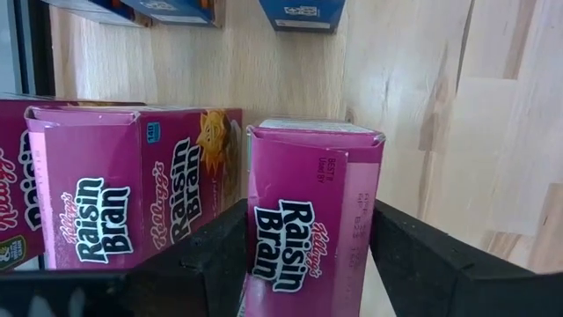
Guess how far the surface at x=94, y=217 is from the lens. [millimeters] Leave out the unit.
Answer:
94
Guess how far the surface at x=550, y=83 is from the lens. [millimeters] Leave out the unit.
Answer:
224
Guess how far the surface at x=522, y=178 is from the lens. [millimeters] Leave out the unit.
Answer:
239
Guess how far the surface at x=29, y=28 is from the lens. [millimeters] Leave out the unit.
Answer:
243
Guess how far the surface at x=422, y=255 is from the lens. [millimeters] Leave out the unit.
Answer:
70
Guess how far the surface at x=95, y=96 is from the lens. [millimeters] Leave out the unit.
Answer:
219
